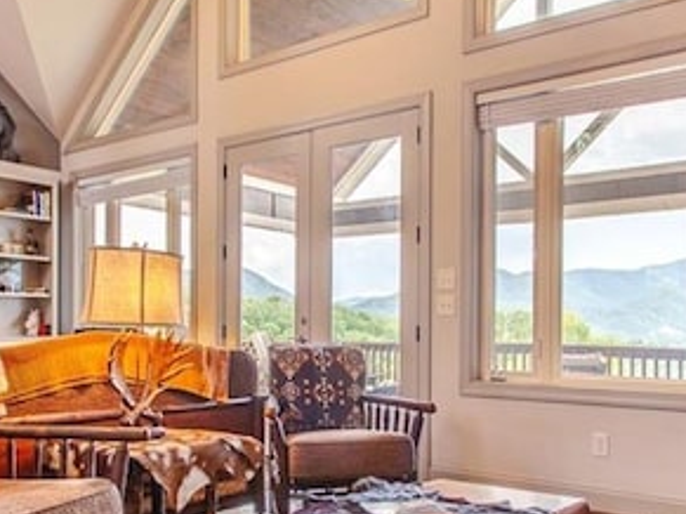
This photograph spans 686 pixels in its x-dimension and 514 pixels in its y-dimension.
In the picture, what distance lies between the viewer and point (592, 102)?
4.10m

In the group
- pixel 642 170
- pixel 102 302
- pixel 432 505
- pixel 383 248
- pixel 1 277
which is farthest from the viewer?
pixel 1 277

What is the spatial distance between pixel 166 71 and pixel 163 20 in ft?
1.34

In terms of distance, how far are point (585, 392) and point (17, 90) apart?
532 centimetres

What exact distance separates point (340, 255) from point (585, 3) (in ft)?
6.59

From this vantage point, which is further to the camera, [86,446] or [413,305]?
[413,305]

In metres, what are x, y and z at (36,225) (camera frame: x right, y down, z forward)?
(-2.67, -0.25, 6.90)

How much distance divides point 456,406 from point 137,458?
7.43 ft

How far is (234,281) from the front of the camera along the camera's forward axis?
554 centimetres

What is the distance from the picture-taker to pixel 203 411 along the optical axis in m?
3.23

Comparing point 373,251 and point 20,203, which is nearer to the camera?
point 373,251

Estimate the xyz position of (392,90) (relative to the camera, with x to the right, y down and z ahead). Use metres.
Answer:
(0.30, -0.98, 4.82)

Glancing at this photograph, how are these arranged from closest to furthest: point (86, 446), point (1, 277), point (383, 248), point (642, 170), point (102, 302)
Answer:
1. point (86, 446)
2. point (102, 302)
3. point (642, 170)
4. point (383, 248)
5. point (1, 277)

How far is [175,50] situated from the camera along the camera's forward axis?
6296 mm

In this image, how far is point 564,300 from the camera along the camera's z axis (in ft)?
13.7

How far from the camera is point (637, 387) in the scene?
3.80 m

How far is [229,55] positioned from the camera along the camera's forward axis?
18.9ft

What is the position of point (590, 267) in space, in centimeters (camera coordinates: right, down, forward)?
(131, 7, 412)

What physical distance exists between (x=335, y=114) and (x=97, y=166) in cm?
259

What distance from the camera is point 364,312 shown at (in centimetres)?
488

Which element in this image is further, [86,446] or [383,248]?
[383,248]

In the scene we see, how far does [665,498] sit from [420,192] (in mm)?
2133

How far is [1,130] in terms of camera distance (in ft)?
21.6
